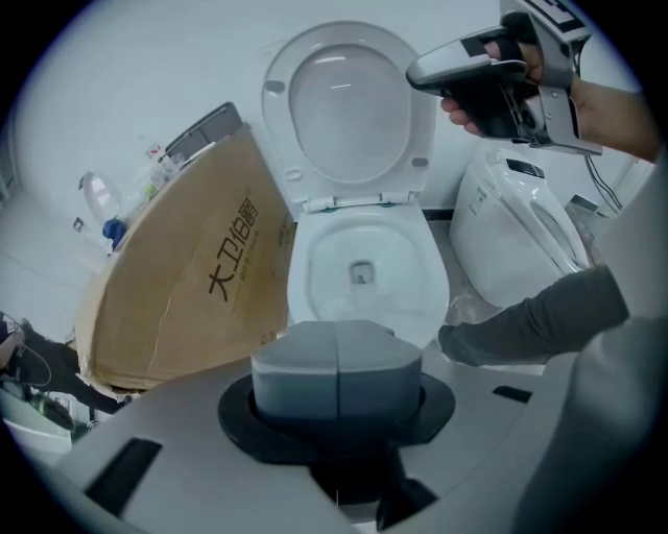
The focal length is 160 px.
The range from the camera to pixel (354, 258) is 53.9 cm.
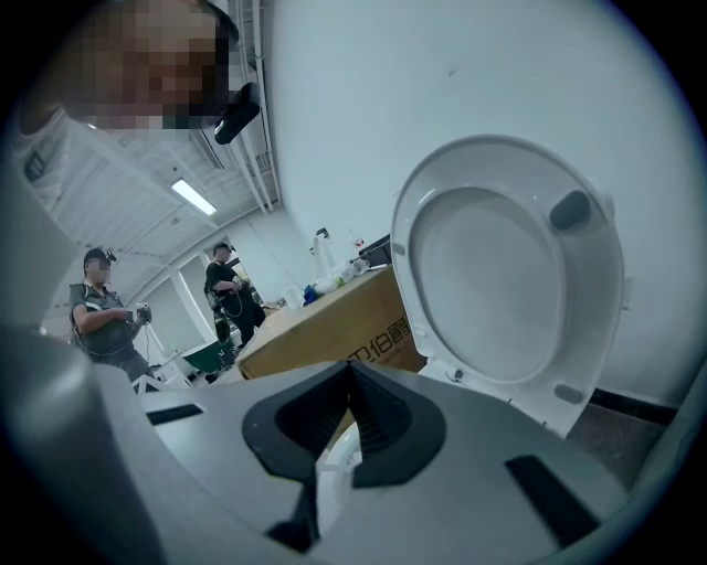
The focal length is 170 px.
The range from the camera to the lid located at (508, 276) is 15.7 cm.
